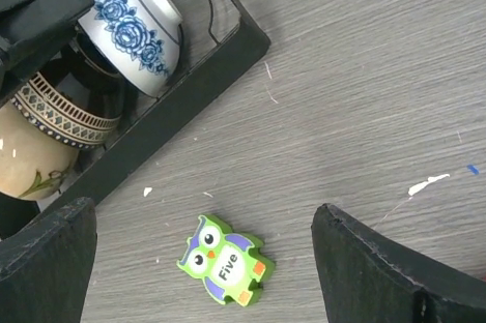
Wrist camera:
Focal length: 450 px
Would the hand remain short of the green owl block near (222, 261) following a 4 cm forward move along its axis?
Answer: Yes.
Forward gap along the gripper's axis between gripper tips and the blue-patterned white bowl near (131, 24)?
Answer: 0.192 m.
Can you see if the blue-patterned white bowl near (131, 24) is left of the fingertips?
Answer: Yes.
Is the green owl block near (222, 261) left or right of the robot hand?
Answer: Right.
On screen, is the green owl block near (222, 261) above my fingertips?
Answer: No.
